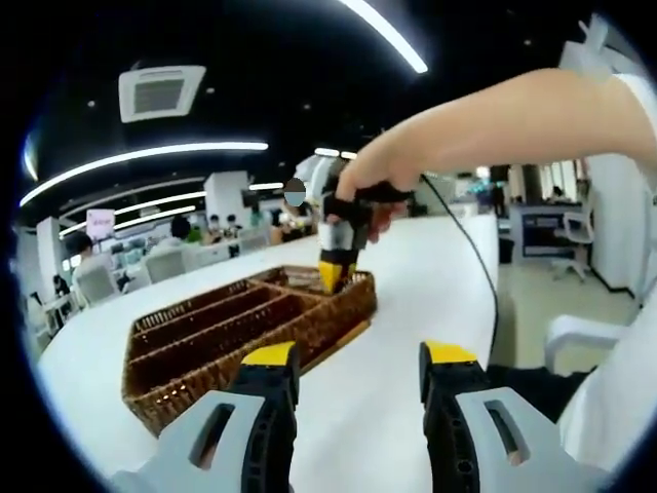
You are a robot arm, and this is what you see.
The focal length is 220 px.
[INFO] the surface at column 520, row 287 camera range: 152.2 cm.
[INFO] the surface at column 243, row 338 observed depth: 23.0 cm.
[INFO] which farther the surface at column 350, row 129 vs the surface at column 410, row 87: The surface at column 350, row 129.
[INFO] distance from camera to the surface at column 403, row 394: 14.7 cm.
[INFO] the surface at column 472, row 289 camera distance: 31.3 cm.
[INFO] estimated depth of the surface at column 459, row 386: 6.4 cm.
